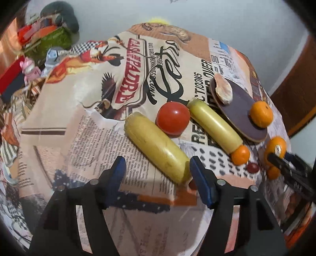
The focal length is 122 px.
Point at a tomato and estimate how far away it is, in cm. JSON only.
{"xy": [173, 117], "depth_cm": 16.0}
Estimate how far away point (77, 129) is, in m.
0.16
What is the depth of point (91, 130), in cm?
16.2
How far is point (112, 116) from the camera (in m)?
0.18
